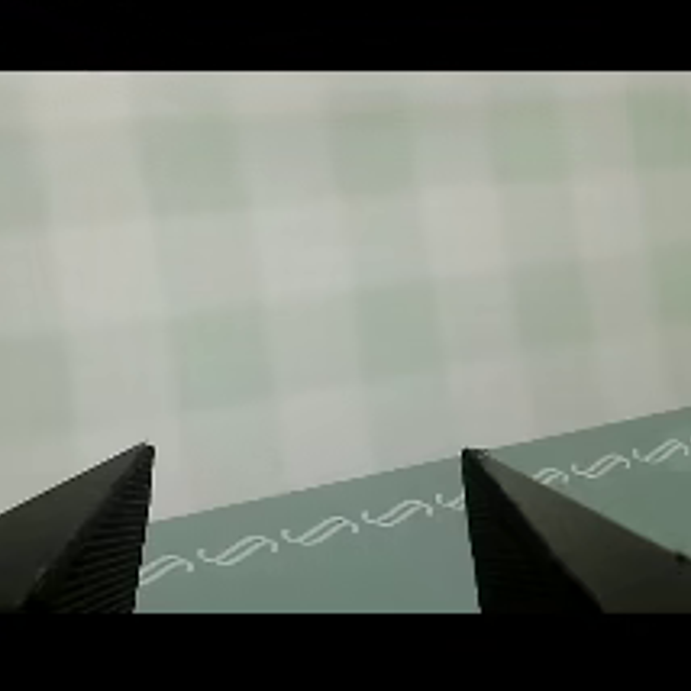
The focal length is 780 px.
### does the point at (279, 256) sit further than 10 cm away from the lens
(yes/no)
Yes

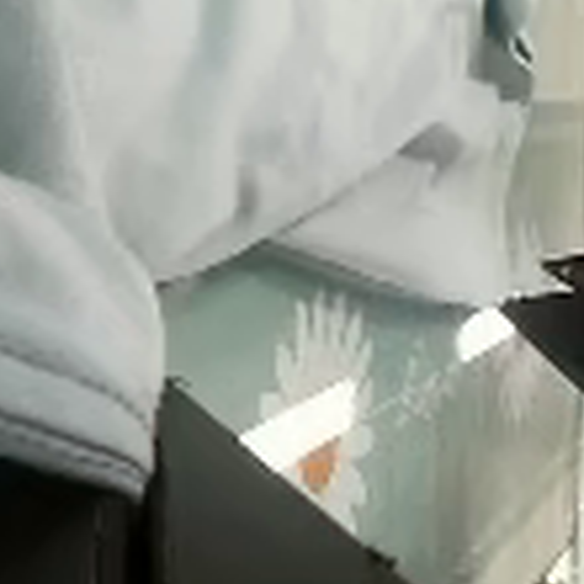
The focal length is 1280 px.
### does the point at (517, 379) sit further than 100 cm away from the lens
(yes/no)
No

